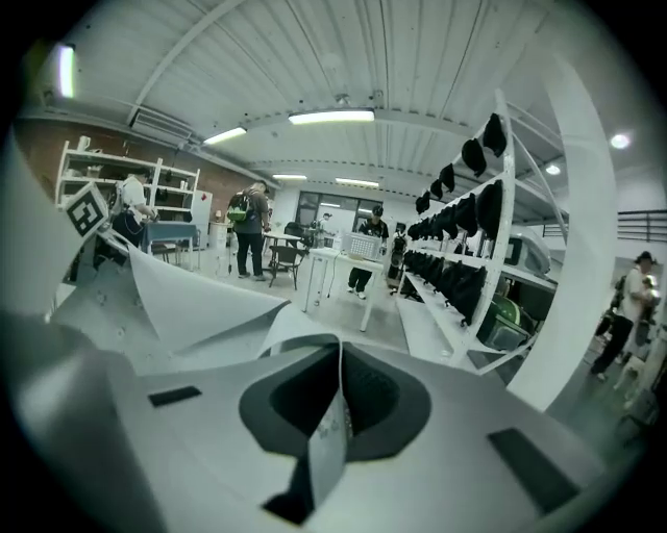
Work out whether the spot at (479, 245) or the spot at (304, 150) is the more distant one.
the spot at (479, 245)
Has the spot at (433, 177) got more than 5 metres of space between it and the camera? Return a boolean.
false
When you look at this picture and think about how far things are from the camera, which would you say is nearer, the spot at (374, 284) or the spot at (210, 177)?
the spot at (374, 284)
